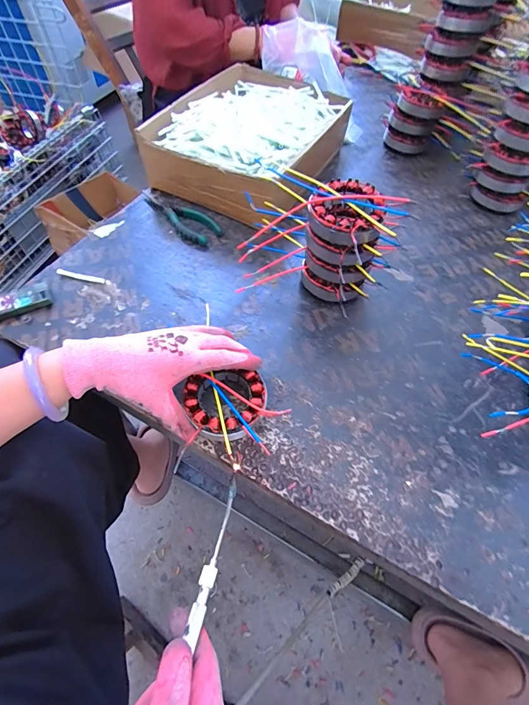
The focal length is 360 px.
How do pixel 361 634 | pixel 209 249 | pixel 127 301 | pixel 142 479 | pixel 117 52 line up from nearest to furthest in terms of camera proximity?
pixel 127 301, pixel 209 249, pixel 142 479, pixel 361 634, pixel 117 52

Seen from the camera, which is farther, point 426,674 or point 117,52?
point 117,52

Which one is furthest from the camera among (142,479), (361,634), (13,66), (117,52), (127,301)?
(13,66)

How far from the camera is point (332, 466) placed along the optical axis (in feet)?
1.194

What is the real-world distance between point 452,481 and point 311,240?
302 mm

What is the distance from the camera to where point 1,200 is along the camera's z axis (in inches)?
37.71

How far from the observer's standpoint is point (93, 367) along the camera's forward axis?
30.5cm

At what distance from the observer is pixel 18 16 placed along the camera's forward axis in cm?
101.9

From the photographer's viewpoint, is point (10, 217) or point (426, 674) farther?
point (10, 217)

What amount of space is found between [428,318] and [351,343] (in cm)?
12.0

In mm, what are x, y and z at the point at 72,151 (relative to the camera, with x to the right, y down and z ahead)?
(-617, -650, 1137)

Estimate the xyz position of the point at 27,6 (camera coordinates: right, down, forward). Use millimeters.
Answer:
(-666, -973, 989)

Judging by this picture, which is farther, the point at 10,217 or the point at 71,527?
the point at 10,217

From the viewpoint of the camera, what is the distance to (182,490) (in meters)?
0.874

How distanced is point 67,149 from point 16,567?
3.990 ft

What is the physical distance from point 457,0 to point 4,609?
1.019 m

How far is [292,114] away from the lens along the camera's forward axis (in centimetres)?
59.9

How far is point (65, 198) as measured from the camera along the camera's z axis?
1.011 meters

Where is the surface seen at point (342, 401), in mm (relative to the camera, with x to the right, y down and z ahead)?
(88, 56, 405)

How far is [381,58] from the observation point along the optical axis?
0.941 meters

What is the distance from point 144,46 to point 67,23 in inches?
14.51

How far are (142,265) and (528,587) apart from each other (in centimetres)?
55.6

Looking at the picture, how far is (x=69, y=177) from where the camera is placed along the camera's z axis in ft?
3.823
